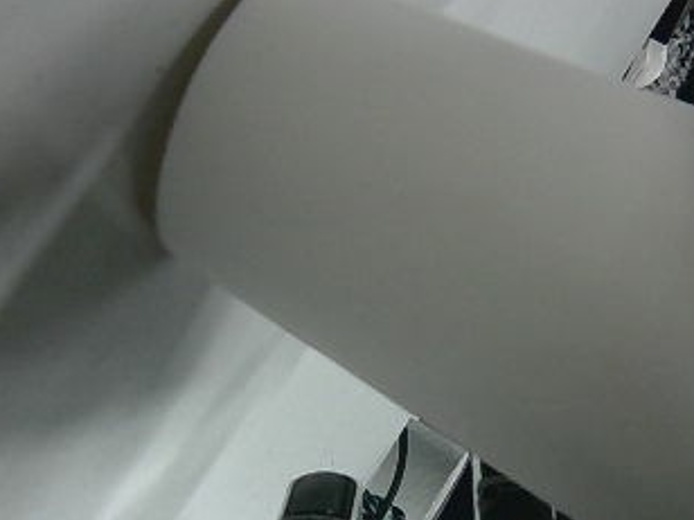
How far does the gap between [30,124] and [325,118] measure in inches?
1.47

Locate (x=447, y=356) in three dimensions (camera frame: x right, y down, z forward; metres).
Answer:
(0.013, 0.013, 0.134)

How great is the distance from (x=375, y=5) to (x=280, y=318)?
0.05 m

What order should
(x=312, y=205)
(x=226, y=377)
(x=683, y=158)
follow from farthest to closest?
(x=226, y=377) → (x=312, y=205) → (x=683, y=158)

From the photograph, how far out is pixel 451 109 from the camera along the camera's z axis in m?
0.14

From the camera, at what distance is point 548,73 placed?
13.8 centimetres

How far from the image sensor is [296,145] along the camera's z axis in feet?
0.48

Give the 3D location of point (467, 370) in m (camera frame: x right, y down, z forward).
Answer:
(0.015, 0.014, 0.133)

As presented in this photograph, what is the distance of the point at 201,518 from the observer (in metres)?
0.29

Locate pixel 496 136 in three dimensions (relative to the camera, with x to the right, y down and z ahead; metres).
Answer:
(0.018, -0.015, 0.129)

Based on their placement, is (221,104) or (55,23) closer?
(55,23)

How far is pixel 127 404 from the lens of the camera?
201mm

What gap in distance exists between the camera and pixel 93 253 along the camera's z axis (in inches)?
6.34

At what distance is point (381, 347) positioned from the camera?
14.4 cm

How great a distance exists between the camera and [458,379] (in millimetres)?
135

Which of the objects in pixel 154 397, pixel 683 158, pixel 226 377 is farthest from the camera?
pixel 226 377

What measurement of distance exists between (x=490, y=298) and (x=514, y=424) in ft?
0.06

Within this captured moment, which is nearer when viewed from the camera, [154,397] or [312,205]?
[312,205]

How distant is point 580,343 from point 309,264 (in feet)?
0.14

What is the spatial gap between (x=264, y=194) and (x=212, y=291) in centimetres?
6.6

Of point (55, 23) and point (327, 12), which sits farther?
point (327, 12)

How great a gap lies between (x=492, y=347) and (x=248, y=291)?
0.05 metres

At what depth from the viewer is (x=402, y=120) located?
0.14 m
